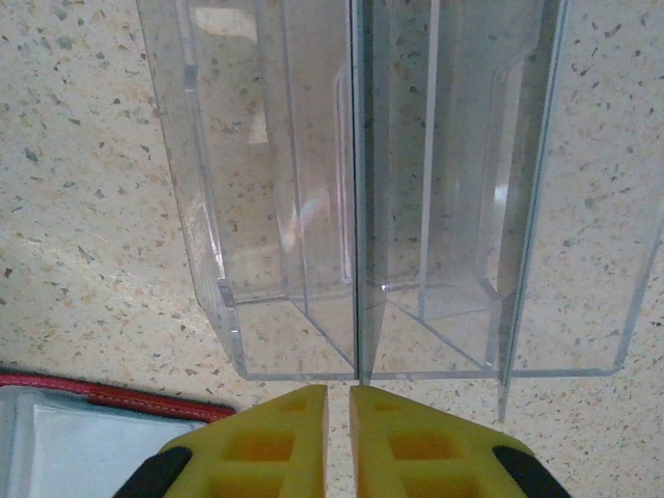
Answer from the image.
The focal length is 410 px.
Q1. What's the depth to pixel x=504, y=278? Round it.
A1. The camera is 16 centimeters from pixel x=504, y=278.

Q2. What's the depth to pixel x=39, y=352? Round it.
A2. The camera is 15 centimeters from pixel x=39, y=352.

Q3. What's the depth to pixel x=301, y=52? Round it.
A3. The camera is 12 centimeters from pixel x=301, y=52.

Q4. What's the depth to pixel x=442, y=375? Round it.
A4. The camera is 18 centimeters from pixel x=442, y=375.

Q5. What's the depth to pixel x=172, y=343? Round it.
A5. The camera is 16 centimeters from pixel x=172, y=343.

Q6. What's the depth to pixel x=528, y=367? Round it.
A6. The camera is 19 centimeters from pixel x=528, y=367.

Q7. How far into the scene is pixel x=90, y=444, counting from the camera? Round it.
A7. Its depth is about 16 centimeters.

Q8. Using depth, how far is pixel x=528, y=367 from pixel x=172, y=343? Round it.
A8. Best guess: 16 centimeters.

